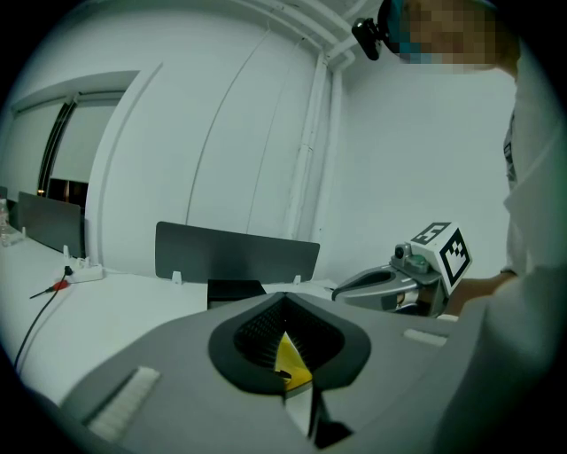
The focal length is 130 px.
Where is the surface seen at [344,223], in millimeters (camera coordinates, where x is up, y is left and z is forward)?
(18, -425, 893)

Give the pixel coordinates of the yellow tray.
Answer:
(291, 362)

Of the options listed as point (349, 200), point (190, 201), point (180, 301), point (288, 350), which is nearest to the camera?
point (288, 350)

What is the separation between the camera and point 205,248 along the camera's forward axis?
1.611 feet

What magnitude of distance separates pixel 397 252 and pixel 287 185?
68.0cm

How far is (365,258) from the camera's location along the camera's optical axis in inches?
28.49

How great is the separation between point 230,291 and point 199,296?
0.149 m

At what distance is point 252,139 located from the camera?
635 mm

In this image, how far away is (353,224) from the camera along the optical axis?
32.56 inches

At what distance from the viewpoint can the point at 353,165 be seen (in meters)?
0.877

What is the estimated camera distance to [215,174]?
582mm

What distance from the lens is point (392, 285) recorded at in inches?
4.95

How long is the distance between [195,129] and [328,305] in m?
0.813

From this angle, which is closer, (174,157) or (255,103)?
(174,157)

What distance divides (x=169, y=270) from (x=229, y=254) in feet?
0.857

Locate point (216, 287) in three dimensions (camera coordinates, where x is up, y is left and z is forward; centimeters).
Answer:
(-20.8, 22.7, 40.1)

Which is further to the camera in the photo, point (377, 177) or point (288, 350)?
point (377, 177)

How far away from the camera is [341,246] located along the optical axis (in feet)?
2.896
